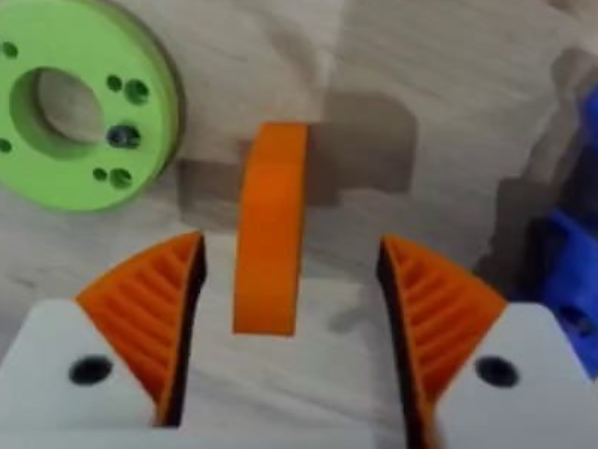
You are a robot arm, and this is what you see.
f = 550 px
How far does pixel (518,418) lie from the point of view of this shot? Round it. Don't use digits.
Answer:
Eleven centimetres.
Where along the depth axis is pixel (142,56), counting from the camera? Round it. Don't use digits.
Answer:
Twenty centimetres.
Say the depth of pixel (438,229). Round it. Don't use digits.
Answer:
Twenty-five centimetres.
Okay, how far behind pixel (583,112) does pixel (438,250) sit? Round it. Don't use digits.
Answer:
Four centimetres.
